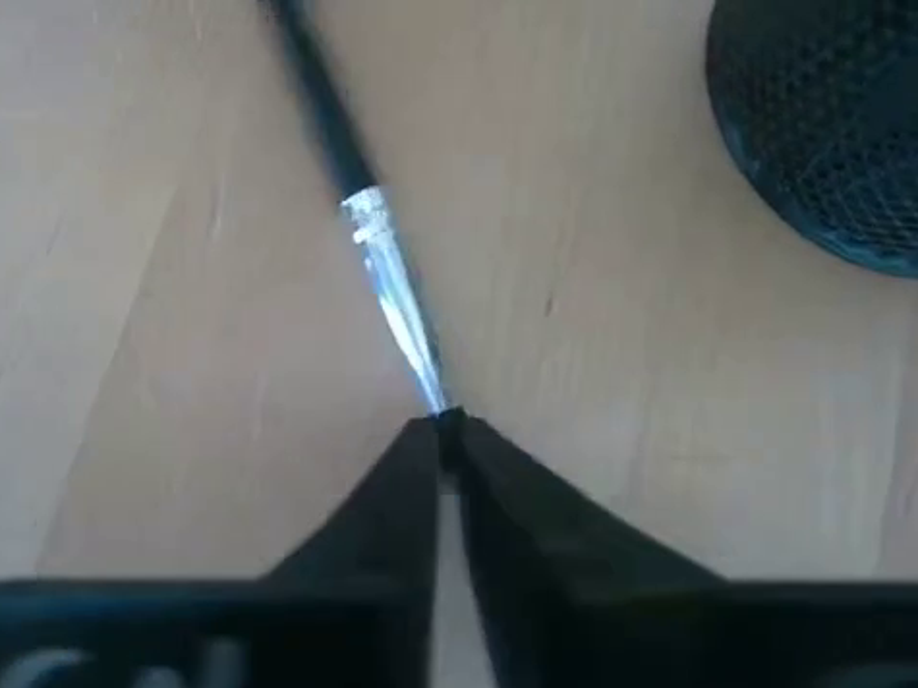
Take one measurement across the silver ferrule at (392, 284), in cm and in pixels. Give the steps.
Actual size ≈ 4.0 cm
Edges: (360, 193), (438, 413)
Size in the image = sqrt((438 - 360)^2 + (413 - 193)^2) = 233 px
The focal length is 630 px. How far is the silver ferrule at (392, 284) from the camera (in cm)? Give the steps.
Depth = focal length * actual size / size in the image = 630 * 4.0 / 233 = 10.8 cm
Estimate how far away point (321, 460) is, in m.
0.10
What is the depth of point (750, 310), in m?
0.11
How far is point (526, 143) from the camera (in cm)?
11.4
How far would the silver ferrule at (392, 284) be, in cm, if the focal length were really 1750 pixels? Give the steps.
Depth = focal length * actual size / size in the image = 1750 * 4.0 / 233 = 30.0 cm
